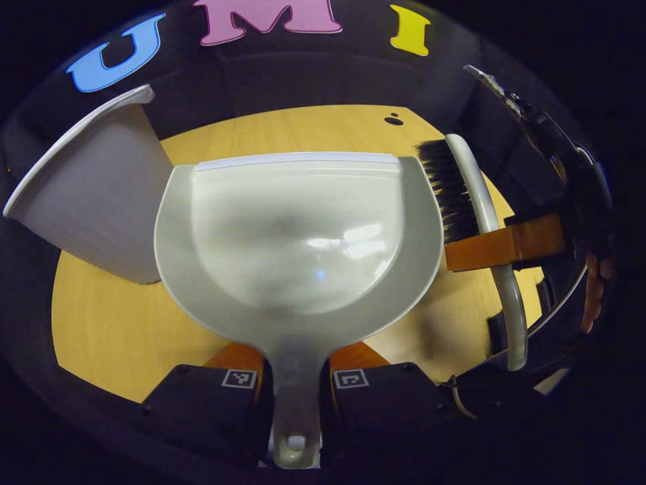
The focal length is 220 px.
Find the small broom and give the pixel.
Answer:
[479, 202]

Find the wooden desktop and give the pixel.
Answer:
(112, 330)

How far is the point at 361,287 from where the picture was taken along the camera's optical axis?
144 millimetres

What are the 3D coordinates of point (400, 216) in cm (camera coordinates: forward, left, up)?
(15.5, -5.9, 2.2)

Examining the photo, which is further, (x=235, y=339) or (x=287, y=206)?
(x=287, y=206)

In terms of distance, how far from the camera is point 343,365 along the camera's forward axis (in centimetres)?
8.7

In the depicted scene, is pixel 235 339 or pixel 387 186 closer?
pixel 235 339

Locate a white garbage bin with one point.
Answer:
(92,195)

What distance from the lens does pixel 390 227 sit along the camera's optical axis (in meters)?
0.154

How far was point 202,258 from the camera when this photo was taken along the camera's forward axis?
13.7cm

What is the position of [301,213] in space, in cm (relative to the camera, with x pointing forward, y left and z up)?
(14.9, 1.5, 2.3)

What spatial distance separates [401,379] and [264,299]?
0.337ft

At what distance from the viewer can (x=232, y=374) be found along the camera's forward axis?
0.218 ft

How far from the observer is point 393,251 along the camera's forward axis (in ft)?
0.496

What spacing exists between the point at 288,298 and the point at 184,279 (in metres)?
0.071

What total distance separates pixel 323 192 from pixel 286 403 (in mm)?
148

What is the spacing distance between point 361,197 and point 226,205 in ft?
0.324

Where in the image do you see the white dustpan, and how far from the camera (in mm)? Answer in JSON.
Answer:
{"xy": [301, 229], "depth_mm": 150}

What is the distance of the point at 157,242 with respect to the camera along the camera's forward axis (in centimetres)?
10.8

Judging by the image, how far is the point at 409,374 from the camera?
0.070 meters
